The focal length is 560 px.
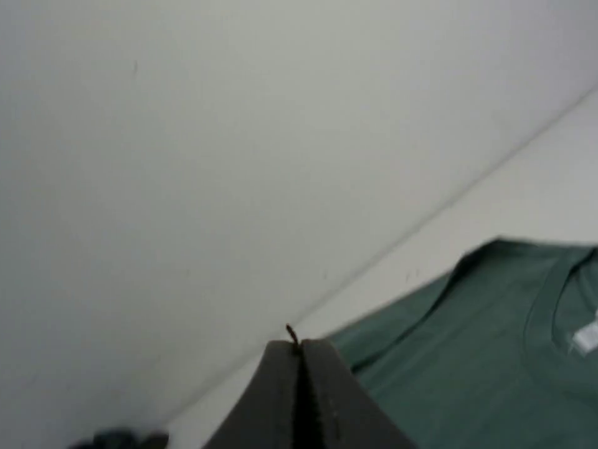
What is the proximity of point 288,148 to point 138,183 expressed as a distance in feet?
0.692

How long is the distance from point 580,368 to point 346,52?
1.623 feet

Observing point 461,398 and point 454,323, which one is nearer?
point 461,398

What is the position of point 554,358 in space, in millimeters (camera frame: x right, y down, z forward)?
(180, 95, 405)

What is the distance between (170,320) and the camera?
0.869 meters

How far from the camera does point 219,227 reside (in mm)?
820

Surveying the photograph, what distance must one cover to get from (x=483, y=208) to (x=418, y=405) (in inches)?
12.34

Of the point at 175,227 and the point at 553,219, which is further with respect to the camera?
the point at 175,227

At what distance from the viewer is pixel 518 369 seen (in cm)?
42.2

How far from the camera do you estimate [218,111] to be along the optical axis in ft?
2.487

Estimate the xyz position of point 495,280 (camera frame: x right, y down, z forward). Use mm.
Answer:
(183, 53, 534)

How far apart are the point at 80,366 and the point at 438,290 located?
57.9 centimetres

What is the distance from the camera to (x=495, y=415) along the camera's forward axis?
0.401m

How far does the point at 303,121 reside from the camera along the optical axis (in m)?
0.769

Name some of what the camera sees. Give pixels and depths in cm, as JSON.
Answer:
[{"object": "collar", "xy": [544, 312], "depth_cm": 45.2}]

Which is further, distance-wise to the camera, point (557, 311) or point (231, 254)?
point (231, 254)

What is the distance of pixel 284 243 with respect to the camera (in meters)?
0.837

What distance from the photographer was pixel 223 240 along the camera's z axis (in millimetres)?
828
